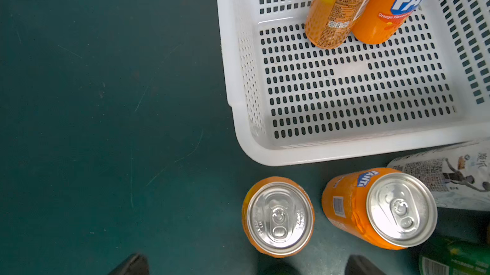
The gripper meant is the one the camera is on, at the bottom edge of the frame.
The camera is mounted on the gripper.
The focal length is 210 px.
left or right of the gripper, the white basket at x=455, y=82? right
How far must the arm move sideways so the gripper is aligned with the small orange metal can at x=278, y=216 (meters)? right: 0.026 meters
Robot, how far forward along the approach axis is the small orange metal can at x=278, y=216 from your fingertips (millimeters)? 70 millimeters
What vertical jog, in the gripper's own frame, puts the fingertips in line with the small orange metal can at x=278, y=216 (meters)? down: 0.037 meters
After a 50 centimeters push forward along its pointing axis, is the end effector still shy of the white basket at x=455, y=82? no
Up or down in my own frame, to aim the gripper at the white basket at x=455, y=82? up
